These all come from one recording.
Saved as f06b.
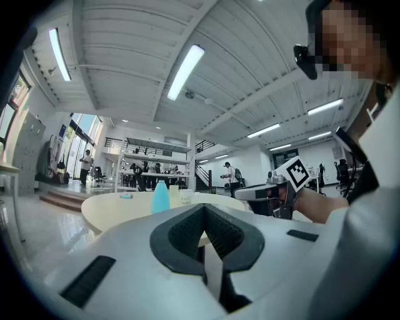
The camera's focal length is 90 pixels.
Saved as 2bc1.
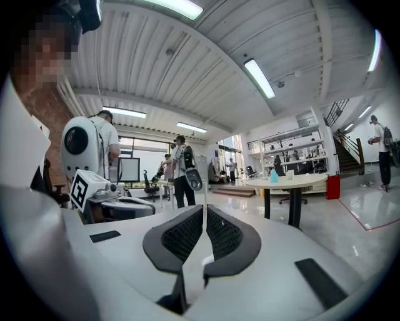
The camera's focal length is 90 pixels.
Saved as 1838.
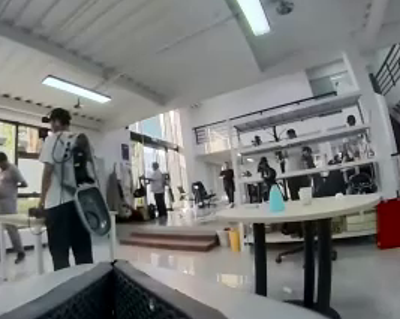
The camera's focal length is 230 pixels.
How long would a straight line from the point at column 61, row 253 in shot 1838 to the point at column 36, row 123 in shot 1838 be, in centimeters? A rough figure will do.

I'd say 359 centimeters.

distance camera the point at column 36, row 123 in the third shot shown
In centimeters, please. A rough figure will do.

I'd estimate 374 centimeters.

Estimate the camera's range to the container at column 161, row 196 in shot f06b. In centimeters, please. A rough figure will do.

It's 37 centimeters away.

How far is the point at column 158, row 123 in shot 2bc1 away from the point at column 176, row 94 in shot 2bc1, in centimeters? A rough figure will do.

That's roughly 170 centimeters.

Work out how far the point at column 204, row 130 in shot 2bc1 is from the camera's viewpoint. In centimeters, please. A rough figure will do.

Looks like 346 centimeters.

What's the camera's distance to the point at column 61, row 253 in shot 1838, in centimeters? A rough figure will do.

I'd estimate 142 centimeters.

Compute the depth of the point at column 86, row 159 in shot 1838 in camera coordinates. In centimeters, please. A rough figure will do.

Maybe 169 centimeters.

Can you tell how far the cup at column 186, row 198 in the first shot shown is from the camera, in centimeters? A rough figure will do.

Looks like 50 centimeters.

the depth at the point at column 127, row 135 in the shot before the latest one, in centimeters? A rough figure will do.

328 centimeters or so.

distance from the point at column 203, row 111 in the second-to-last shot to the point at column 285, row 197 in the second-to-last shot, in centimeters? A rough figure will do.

Approximately 366 centimeters.

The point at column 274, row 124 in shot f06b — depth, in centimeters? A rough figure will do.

Roughly 240 centimeters.

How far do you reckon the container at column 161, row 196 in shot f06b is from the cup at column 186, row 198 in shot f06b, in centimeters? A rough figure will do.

My estimate is 17 centimeters.

